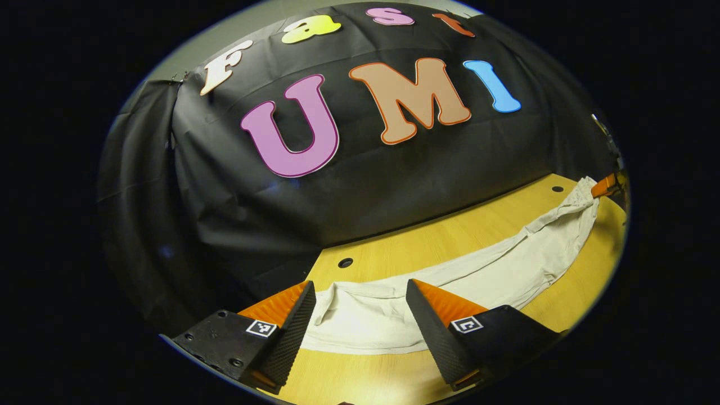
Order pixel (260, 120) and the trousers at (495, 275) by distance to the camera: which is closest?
The trousers at (495, 275).

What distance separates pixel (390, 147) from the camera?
About 48.7 centimetres from the camera.

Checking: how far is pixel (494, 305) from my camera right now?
19.4 centimetres, roughly.

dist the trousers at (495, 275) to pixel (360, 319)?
Approximately 28.9 centimetres.

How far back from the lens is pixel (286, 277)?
It's about 65.3 centimetres away.

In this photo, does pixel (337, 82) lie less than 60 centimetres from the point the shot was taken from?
Yes.

